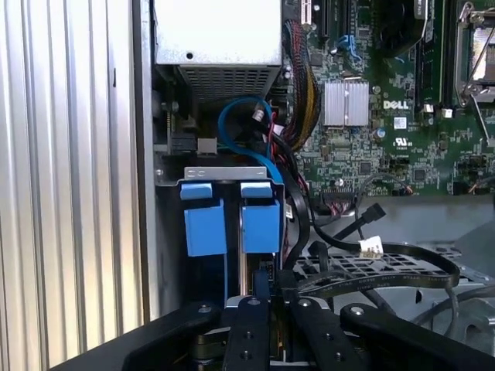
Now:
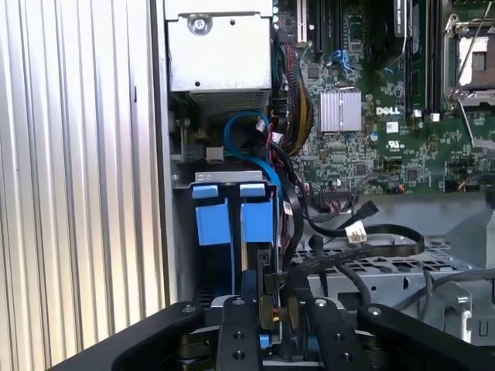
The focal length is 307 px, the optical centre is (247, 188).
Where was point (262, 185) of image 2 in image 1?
[268, 185]
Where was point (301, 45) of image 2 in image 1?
[304, 28]
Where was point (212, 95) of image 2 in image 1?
[207, 72]
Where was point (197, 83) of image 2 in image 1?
[189, 55]
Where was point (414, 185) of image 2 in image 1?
[421, 186]
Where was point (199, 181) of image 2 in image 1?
[190, 177]
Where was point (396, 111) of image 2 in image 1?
[404, 106]
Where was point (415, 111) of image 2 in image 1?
[427, 106]
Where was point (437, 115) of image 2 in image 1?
[449, 111]
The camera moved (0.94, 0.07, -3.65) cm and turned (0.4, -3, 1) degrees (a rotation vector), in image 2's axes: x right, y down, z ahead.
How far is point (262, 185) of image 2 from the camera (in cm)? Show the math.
Match in image 1: (268, 185)
Lens distortion: small
Corrected for the turn = (268, 185) rotated by (-0.4, 3, -1) degrees = (284, 187)
Disparity in x = 284 − 262 = 22 px
Pixels from centre = 284 − 247 = 37 px
Depth = (focal length × move right − pixels from centre × move ahead) ÷ disparity = (307 × 0.94 − 37 × (-3.65)) ÷ 22 = (288.58 − (-135.05)) ÷ 22 = 423.63 ÷ 22 = 19.3 cm
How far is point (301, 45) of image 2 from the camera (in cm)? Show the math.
Match in image 1: (304, 28)
Lens distortion: small
Corrected for the turn = (304, 28) rotated by (-0.4, 3, -1) degrees = (318, 28)
Disparity in x = 318 − 301 = 17 px
Pixels from centre = 318 − 247 = 71 px
Depth = (focal length × move right − pixels from centre × move ahead) ÷ disparity = (307 × 0.94 − 71 × (-3.65)) ÷ 17 = (288.58 − (-259.15)) ÷ 17 = 547.73 ÷ 17 = 32.2 cm
